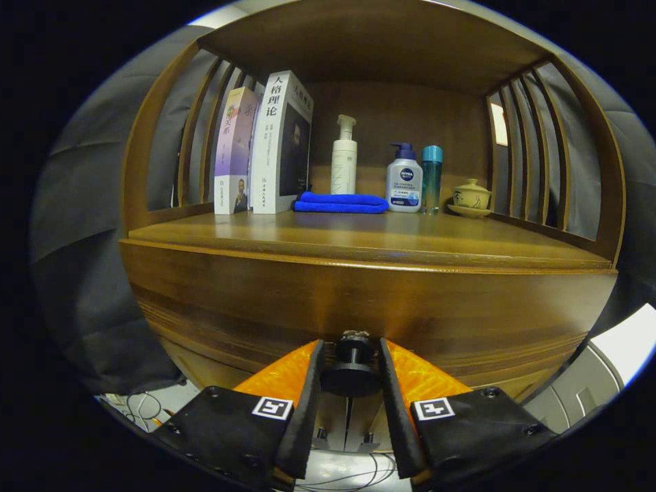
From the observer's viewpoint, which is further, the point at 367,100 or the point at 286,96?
the point at 367,100

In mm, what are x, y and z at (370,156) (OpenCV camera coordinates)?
(84, -219, 433)

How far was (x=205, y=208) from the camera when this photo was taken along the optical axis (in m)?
0.319

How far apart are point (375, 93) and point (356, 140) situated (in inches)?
5.76

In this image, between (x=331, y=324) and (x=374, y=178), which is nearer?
(x=331, y=324)

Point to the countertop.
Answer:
[365, 239]

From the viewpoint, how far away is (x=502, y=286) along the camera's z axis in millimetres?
111

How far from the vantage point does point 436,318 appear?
0.125m

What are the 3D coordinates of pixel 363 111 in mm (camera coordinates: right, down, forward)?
(66, -343, 405)

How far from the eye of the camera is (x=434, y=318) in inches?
4.93

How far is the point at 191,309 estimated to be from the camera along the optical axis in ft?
0.539

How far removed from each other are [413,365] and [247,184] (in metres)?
0.334

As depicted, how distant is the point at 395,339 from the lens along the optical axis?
13.3 centimetres

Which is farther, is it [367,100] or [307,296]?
[367,100]

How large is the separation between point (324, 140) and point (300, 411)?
0.507m

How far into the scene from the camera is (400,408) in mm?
59

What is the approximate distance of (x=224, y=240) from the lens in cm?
15.0
